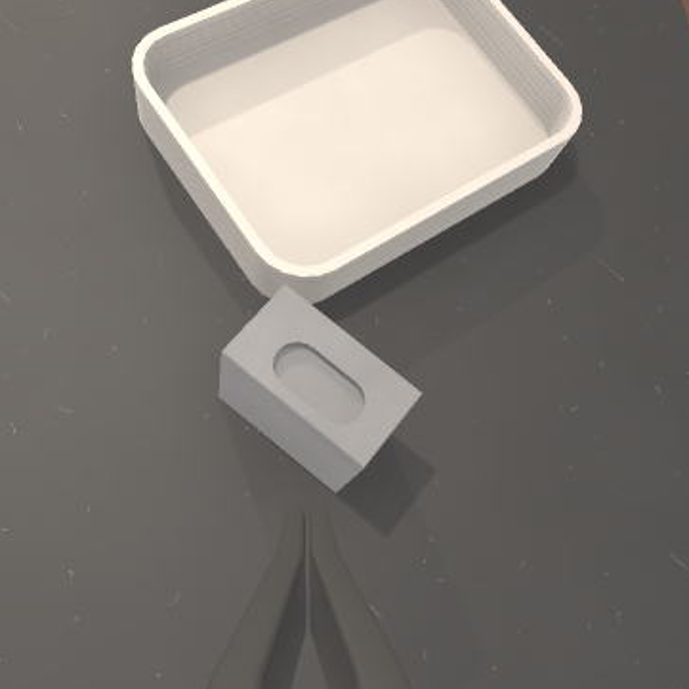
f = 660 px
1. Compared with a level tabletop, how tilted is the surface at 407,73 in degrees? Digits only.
0
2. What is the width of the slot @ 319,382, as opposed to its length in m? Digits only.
0.020
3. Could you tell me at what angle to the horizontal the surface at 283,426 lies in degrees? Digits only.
90
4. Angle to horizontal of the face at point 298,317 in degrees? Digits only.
0
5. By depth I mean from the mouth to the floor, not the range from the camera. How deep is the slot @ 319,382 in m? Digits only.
0.004
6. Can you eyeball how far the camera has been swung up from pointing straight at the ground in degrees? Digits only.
25
